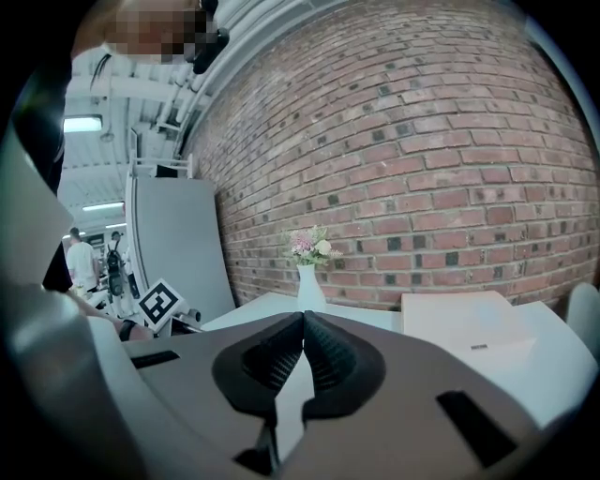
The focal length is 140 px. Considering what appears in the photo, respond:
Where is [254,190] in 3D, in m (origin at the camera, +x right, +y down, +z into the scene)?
(-0.267, -0.279, 0.742)

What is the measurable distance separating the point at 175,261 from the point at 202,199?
440 mm

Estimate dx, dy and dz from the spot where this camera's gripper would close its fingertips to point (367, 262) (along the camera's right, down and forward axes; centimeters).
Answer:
(23.6, 2.1, 36.2)

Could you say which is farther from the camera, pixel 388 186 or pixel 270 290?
pixel 270 290

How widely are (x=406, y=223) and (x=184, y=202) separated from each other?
1147mm

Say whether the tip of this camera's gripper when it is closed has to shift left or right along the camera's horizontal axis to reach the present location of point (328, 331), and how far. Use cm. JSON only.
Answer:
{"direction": "right", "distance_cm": 2.3}

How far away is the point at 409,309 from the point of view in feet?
1.032

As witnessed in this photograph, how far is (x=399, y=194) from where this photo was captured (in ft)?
1.249

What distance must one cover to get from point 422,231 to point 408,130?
325 mm

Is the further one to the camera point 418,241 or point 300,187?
point 300,187

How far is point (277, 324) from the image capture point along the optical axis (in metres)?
0.087

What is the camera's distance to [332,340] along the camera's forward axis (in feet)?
0.235

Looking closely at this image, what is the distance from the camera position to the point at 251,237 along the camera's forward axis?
32.12 inches

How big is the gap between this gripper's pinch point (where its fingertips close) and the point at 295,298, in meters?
0.620

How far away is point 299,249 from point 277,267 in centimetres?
36.9

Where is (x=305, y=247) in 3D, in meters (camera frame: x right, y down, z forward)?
(0.007, 0.021, 0.404)

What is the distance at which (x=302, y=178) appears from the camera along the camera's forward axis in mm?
564

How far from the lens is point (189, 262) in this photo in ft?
2.484

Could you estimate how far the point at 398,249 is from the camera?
1.331 ft

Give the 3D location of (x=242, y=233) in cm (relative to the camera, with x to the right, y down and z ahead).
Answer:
(-38.6, -4.4, 86.8)

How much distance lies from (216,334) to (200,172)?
170.9cm

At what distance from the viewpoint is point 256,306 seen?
651 mm

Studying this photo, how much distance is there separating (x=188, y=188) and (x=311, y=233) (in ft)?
2.952

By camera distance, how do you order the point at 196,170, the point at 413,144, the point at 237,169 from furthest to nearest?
the point at 196,170
the point at 237,169
the point at 413,144

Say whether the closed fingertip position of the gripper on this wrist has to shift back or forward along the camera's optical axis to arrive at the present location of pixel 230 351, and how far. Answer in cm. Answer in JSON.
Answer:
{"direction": "back", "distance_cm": 5.6}

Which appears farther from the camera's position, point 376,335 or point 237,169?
point 237,169

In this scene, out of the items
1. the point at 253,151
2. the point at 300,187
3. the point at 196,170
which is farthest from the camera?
the point at 196,170
